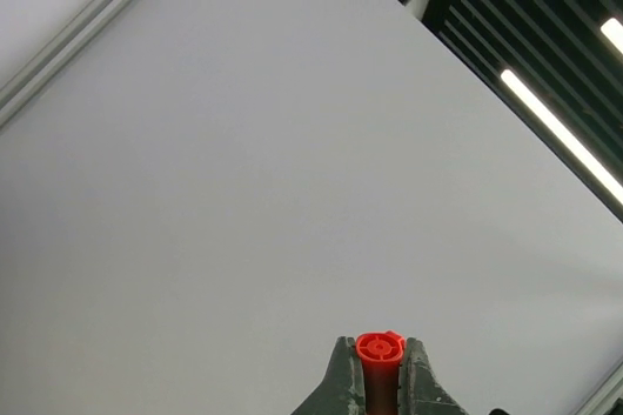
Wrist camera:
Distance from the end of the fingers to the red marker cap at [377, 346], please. 0.018 m
